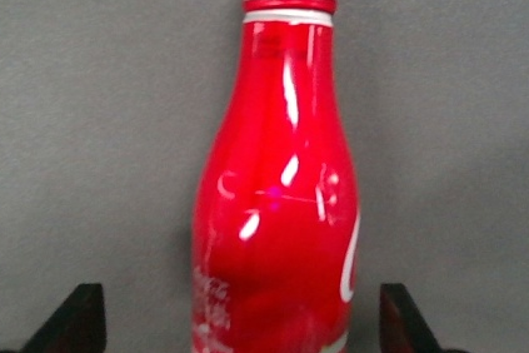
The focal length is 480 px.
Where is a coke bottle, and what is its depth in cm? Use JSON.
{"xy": [277, 208], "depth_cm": 12.8}
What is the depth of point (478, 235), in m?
0.18
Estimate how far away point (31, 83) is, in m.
0.17
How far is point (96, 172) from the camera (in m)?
0.18
